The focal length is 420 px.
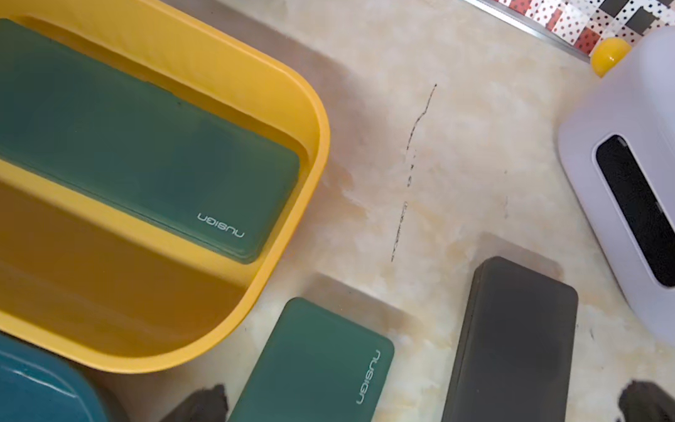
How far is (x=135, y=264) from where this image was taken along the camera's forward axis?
0.904ft

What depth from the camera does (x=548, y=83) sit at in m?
0.36

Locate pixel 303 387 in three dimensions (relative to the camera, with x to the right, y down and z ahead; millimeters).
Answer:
(-15, 88, 243)

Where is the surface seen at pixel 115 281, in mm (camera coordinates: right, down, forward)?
(-121, 36, 271)

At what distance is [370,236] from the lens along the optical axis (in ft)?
0.98

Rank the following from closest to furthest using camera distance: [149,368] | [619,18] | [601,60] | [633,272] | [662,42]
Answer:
[149,368] → [662,42] → [633,272] → [601,60] → [619,18]

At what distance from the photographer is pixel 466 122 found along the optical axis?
337 millimetres

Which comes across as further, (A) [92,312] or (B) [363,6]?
(B) [363,6]

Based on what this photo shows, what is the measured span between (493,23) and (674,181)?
224 millimetres

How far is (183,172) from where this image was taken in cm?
27.2

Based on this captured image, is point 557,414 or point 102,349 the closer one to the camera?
point 102,349

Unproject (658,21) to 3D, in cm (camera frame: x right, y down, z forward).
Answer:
(31.0, -17.1, 34.7)

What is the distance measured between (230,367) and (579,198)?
270 millimetres

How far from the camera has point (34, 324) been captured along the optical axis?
0.21 meters

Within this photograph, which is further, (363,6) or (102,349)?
(363,6)

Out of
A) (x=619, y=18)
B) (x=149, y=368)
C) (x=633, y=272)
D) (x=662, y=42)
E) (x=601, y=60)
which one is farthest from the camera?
(x=619, y=18)

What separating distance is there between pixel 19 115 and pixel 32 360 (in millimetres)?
141

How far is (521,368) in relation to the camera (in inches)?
9.96

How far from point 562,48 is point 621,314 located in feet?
0.83

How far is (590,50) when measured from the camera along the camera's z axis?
1.300 ft

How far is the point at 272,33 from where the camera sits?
34.6 cm

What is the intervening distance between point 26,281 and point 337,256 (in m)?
0.17

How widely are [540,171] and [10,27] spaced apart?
0.37 m
